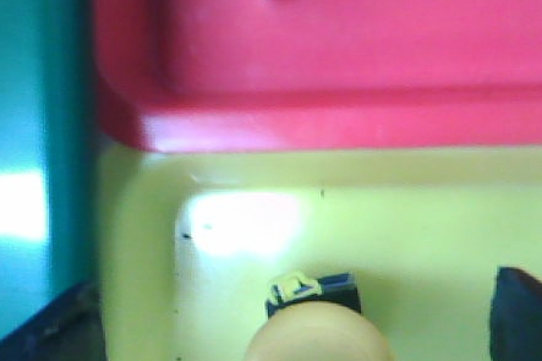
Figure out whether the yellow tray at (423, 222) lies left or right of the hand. I'm going with right.
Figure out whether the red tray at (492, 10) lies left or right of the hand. I'm going with right.
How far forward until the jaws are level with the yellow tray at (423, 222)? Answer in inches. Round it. Approx. 4 inches.
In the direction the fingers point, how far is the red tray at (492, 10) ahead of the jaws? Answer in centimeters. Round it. Looks like 12 centimeters.
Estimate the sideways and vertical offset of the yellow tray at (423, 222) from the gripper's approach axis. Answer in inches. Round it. Go 2 inches to the right and 1 inch down.
